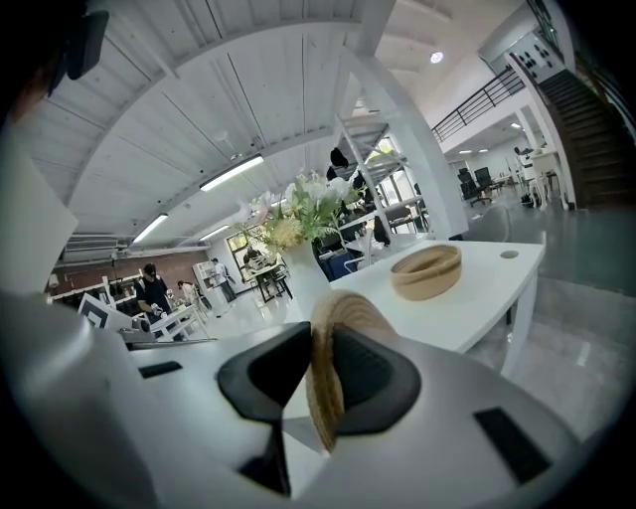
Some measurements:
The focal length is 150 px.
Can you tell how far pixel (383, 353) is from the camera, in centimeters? 6.5
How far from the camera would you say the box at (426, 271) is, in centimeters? 31.8
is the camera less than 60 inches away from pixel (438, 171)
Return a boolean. True
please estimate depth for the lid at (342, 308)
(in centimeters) 11.8
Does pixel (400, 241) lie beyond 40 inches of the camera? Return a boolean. True
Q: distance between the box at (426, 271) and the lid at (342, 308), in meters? 0.309
